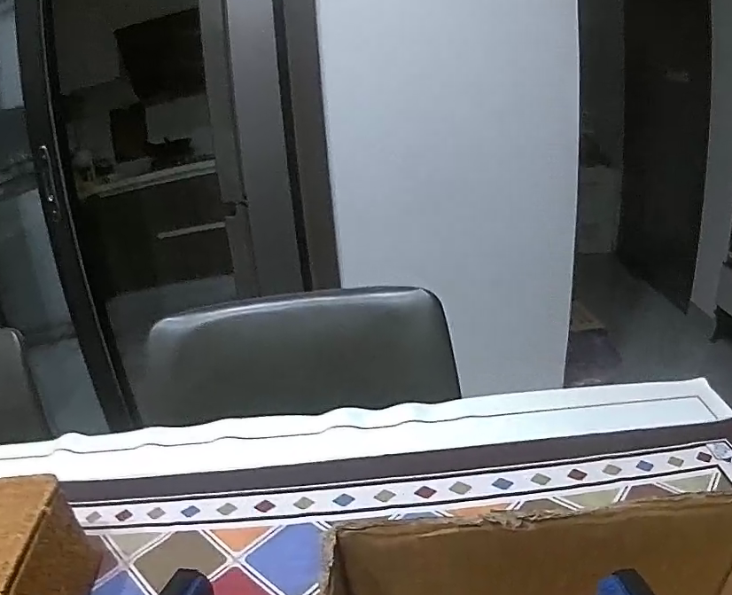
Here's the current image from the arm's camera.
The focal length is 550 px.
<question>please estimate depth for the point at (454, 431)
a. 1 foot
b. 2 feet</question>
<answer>b</answer>
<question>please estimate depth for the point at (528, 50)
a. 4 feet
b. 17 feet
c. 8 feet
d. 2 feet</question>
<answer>a</answer>
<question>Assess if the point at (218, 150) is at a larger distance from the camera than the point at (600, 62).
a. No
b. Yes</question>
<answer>a</answer>
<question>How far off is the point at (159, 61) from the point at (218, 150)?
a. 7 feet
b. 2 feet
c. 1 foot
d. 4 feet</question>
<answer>a</answer>
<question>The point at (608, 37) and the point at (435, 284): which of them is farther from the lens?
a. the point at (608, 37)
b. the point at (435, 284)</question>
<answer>a</answer>
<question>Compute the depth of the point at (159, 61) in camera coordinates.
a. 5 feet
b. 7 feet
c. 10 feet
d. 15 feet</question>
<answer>c</answer>
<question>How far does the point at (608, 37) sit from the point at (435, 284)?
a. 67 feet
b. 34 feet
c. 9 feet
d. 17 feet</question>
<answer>c</answer>
